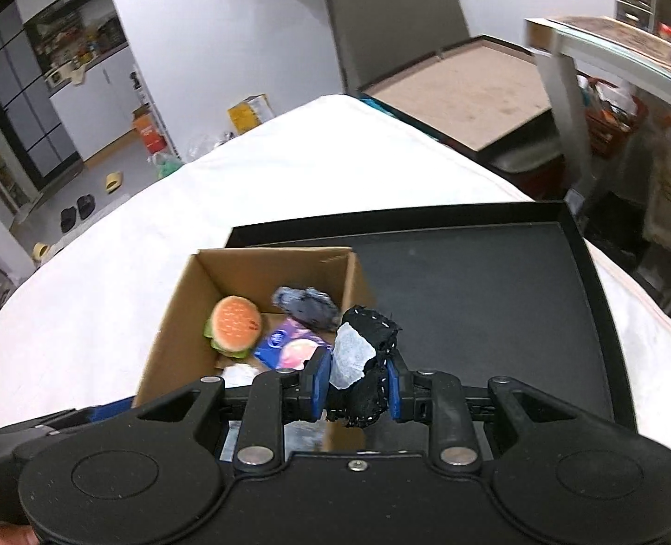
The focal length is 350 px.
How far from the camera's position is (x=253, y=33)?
122.8cm

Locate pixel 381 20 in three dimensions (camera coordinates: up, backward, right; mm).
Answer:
(593, -650, 99)

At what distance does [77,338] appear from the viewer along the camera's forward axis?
41.3cm

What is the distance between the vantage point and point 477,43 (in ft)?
2.212

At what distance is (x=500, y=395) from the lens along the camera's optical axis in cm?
7.7

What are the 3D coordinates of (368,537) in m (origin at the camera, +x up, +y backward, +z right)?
(-0.037, -0.038, 0.004)

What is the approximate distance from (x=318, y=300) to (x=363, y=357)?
0.169 meters

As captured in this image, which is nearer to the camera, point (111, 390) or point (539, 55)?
point (539, 55)

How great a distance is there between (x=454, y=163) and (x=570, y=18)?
0.902ft

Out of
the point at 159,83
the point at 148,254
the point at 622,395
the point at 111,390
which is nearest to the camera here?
the point at 622,395

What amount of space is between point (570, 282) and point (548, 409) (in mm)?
298

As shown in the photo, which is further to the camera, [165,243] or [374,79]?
[374,79]

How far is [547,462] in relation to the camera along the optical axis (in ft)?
0.153

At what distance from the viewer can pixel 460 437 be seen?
2.38 inches

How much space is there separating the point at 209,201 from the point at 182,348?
0.333 metres

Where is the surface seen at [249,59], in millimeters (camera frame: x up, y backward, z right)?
(948, -1298, -400)

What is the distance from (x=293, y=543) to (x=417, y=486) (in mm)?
23

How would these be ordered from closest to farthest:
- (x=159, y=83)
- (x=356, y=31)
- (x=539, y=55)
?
(x=539, y=55) < (x=356, y=31) < (x=159, y=83)

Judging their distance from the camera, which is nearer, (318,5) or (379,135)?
(379,135)

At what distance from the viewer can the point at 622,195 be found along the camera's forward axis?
60.0 centimetres

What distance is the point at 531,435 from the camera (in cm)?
5.6

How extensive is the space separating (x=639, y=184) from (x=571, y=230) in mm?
537

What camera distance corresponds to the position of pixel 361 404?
117 mm
